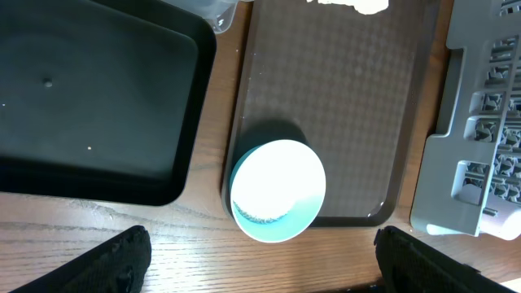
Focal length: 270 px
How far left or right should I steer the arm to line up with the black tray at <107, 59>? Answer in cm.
I'd say 14.9 cm to the left.
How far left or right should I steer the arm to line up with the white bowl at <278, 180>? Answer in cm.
I'd say 2.0 cm to the right.
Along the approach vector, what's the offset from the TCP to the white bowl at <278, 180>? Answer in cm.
The white bowl at <278, 180>: 21.1 cm.
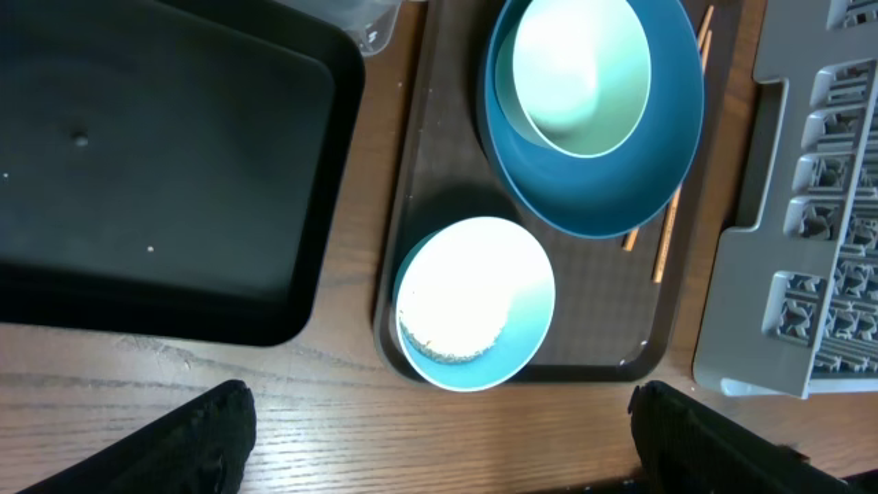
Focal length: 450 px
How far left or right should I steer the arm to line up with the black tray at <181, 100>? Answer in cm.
I'd say 14.9 cm to the left.
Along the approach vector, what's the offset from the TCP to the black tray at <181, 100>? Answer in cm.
The black tray at <181, 100>: 19.3 cm.
